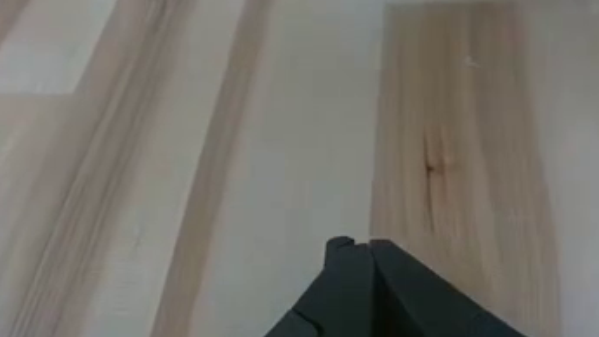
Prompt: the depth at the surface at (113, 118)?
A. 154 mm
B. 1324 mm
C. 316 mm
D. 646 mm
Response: A.

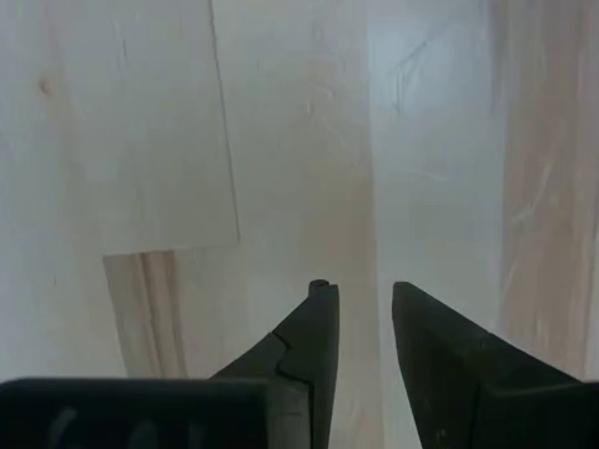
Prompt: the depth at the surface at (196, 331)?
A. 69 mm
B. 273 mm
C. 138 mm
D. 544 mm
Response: C.

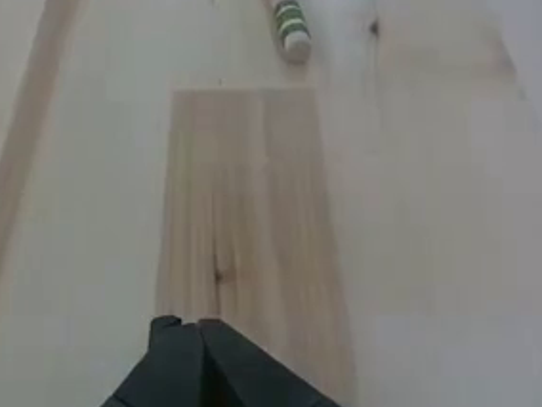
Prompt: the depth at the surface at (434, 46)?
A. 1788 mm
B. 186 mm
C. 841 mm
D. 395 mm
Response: B.

